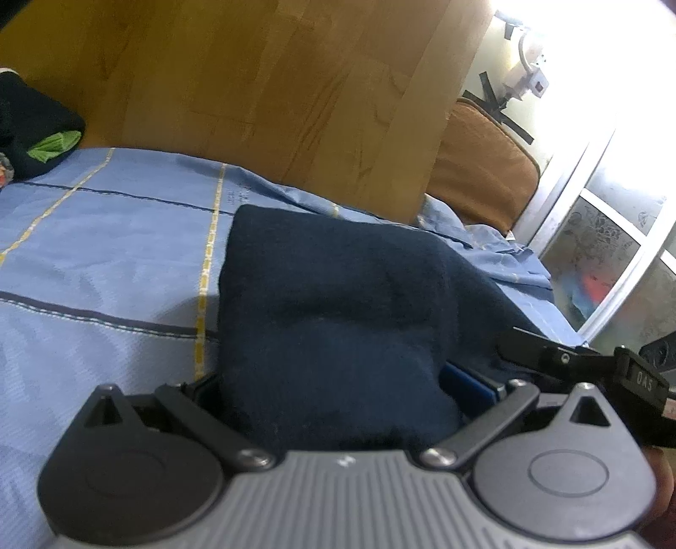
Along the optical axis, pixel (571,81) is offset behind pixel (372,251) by 27.2 centimeters.
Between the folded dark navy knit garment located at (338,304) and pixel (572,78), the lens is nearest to the folded dark navy knit garment located at (338,304).
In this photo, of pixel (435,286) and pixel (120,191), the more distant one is pixel (120,191).
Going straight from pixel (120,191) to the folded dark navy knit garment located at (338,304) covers 26.1 centimeters.
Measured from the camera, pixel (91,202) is 20.9 centimeters away.
